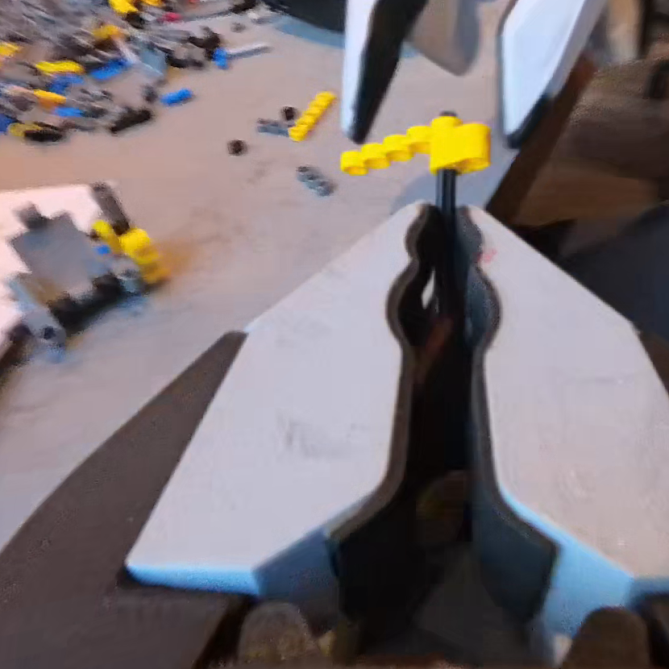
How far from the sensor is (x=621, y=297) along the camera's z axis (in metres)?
0.331

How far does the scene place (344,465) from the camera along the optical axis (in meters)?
0.078

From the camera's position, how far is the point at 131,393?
23.4cm

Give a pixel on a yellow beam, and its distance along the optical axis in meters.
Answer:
[416, 149], 0.149 meters

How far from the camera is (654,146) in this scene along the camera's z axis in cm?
122.9

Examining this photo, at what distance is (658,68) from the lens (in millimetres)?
1333

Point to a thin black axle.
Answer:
(446, 189)

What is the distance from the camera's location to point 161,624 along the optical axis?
67mm
